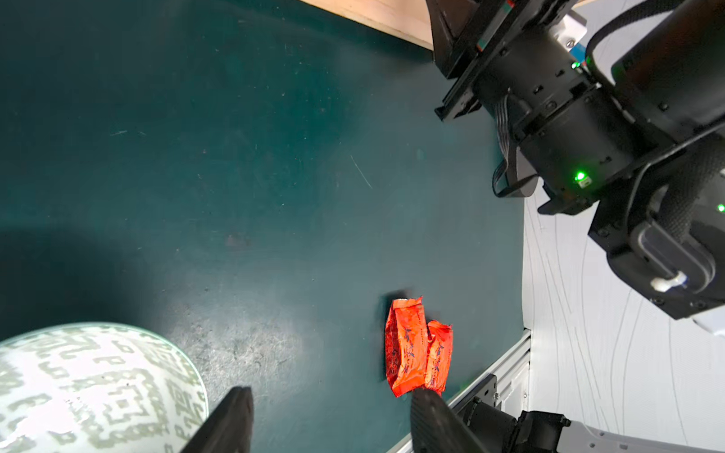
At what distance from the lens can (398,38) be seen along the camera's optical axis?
0.34 m

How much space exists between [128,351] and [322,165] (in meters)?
0.19

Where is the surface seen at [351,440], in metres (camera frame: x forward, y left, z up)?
(0.313, 0.013, -0.211)

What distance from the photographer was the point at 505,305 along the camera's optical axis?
0.60 metres

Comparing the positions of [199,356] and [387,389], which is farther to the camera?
[387,389]

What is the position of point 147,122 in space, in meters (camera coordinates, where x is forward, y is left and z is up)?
(0.175, 0.132, 0.060)

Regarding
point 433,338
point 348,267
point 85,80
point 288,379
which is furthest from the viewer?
point 433,338

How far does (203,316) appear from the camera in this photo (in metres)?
0.20

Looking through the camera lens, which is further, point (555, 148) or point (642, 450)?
point (642, 450)

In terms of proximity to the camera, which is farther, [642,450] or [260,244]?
[642,450]

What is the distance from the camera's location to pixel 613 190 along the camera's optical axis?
0.617 ft

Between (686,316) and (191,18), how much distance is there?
332mm

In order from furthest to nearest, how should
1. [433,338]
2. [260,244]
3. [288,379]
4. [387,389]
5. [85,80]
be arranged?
[433,338], [387,389], [288,379], [260,244], [85,80]

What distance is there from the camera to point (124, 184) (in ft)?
0.55

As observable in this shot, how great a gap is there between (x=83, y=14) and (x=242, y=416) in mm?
210

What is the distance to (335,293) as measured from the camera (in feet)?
0.95

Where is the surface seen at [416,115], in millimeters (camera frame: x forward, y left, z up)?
(374, -62, 124)

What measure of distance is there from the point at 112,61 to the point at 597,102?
0.913 ft

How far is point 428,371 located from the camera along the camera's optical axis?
372mm

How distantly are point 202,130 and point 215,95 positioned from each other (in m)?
0.03

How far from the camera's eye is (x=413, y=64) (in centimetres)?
36.5

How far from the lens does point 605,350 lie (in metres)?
0.63

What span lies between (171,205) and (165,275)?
0.04 m
